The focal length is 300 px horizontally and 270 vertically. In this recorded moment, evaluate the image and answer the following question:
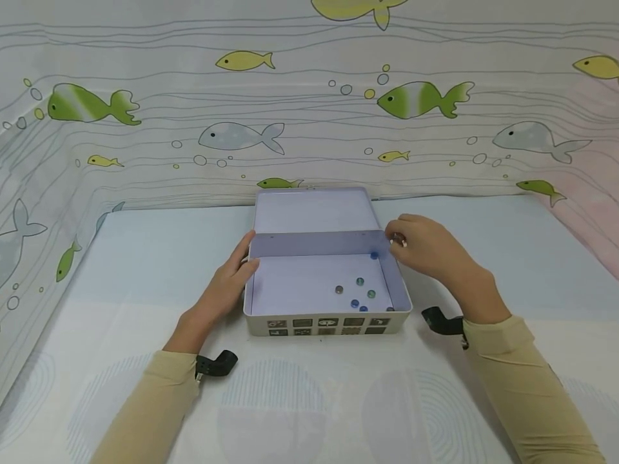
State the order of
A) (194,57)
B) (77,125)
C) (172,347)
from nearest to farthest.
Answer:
(172,347)
(194,57)
(77,125)

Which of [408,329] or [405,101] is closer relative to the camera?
[408,329]

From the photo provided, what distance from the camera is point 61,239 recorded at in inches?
18.57

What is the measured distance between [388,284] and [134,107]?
55.9 centimetres

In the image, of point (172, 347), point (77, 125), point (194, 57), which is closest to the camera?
point (172, 347)

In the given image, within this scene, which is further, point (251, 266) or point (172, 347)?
point (251, 266)

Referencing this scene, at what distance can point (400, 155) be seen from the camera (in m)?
0.649

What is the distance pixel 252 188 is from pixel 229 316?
326 mm

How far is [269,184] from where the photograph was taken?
2.220 feet

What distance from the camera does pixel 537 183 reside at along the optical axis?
28.68 inches

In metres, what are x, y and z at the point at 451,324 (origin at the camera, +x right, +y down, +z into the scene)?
(0.196, 0.143, 0.438)

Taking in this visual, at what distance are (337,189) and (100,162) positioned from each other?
0.495m

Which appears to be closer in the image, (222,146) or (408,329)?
(408,329)

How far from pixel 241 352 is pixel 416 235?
1.056ft

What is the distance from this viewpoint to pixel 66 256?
489 mm

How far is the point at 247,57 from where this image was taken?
0.469 meters

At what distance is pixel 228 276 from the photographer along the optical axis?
0.457 metres

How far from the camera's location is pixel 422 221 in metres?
0.458

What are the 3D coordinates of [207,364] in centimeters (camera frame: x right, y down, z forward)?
(-13.8, 20.2, 40.1)

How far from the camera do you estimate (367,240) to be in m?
0.586

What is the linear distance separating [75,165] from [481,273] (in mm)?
692

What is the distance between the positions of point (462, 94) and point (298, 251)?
437mm

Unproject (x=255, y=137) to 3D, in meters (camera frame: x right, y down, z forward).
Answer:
(-0.106, -0.205, 0.581)
